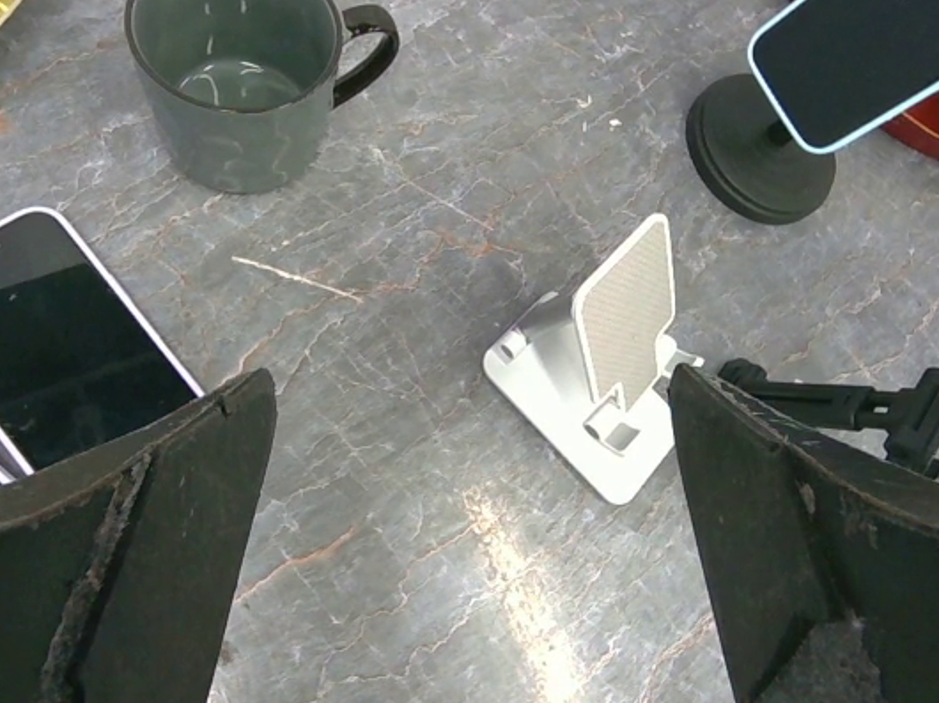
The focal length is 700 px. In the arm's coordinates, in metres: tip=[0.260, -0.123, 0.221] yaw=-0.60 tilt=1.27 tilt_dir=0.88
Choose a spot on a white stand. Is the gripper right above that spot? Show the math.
White stand: pixel (612, 347)
Where the gripper would land: (361, 487)
Offset right in the picture ≈ 0.093 m
Offset up in the picture ≈ 0.050 m
Picture right, in the arm's axes = (cos(yaw), sin(yaw)) = (cos(-0.60), sin(-0.60)) = (0.825, -0.565)
Picture up, in the arm's axes = (-sin(yaw), cos(yaw)) = (0.565, 0.825)
Move = offset right × picture right + offset up × picture up = 0.093 × (0.825, -0.565) + 0.050 × (0.565, 0.825) = (0.105, -0.011) m
New position = tip + move = (0.260, -0.123) + (0.105, -0.011) = (0.365, -0.134) m
Distance to move = √(0.105² + (-0.011)²) = 0.106 m
Lined up (within 0.02 m)? 0.106 ≥ 0.02, so no
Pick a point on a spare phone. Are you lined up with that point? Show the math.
Spare phone: pixel (45, 339)
Where the gripper would land: (361, 487)
Offset right in the picture ≈ -0.146 m
Offset up in the picture ≈ 0.059 m
Picture right, in the arm's axes = (cos(yaw), sin(yaw)) = (cos(-0.60), sin(-0.60)) = (0.825, -0.565)
Picture up, in the arm's axes = (-sin(yaw), cos(yaw)) = (0.565, 0.825)
Move = offset right × picture right + offset up × picture up = -0.146 × (0.825, -0.565) + 0.059 × (0.565, 0.825) = (-0.087, 0.131) m
New position = tip + move = (0.260, -0.123) + (-0.087, 0.131) = (0.173, 0.008) m
Distance to move = √((-0.087)² + 0.131²) = 0.157 m
Lined up (within 0.02 m)? 0.157 ≥ 0.02, so no
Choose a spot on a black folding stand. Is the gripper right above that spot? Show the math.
Black folding stand: pixel (869, 401)
Where the gripper would land: (361, 487)
Offset right in the picture ≈ 0.221 m
Offset up in the picture ≈ 0.033 m
Picture right, in the arm's axes = (cos(yaw), sin(yaw)) = (cos(-0.60), sin(-0.60)) = (0.825, -0.565)
Picture up, in the arm's axes = (-sin(yaw), cos(yaw)) = (0.565, 0.825)
Move = offset right × picture right + offset up × picture up = 0.221 × (0.825, -0.565) + 0.033 × (0.565, 0.825) = (0.201, -0.098) m
New position = tip + move = (0.260, -0.123) + (0.201, -0.098) = (0.461, -0.221) m
Distance to move = √(0.201² + (-0.098)²) = 0.224 m
Lined up (within 0.02 m)? 0.224 ≥ 0.02, so no
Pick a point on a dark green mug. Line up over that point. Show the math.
Dark green mug: pixel (240, 64)
Where the gripper would land: (361, 487)
Offset right in the picture ≈ -0.080 m
Offset up in the picture ≈ 0.216 m
Picture right, in the arm's axes = (cos(yaw), sin(yaw)) = (cos(-0.60), sin(-0.60)) = (0.825, -0.565)
Picture up, in the arm's axes = (-sin(yaw), cos(yaw)) = (0.565, 0.825)
Move = offset right × picture right + offset up × picture up = -0.080 × (0.825, -0.565) + 0.216 × (0.565, 0.825) = (0.056, 0.223) m
New position = tip + move = (0.260, -0.123) + (0.056, 0.223) = (0.316, 0.100) m
Distance to move = √(0.056² + 0.223²) = 0.230 m
Lined up to begin with (within 0.02 m)? 0.230 ≥ 0.02, so no
